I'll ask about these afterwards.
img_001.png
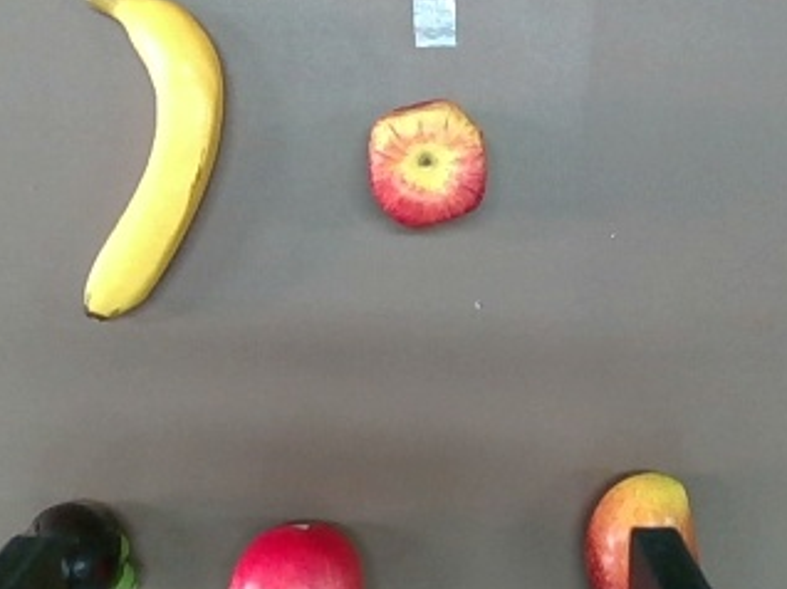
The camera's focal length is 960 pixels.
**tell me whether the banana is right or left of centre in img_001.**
Left

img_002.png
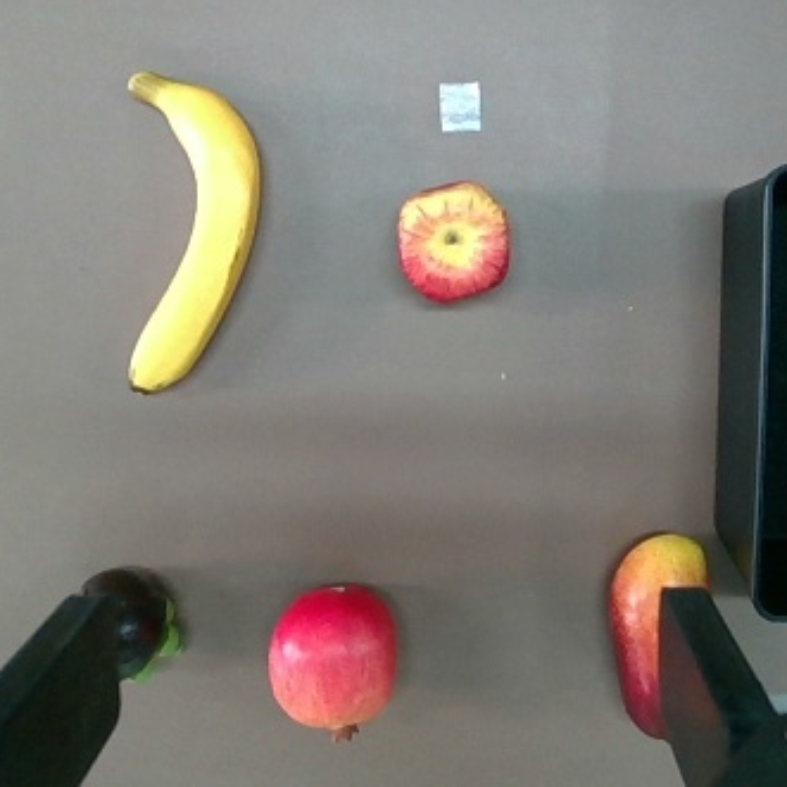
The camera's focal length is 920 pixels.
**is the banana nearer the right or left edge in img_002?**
Left

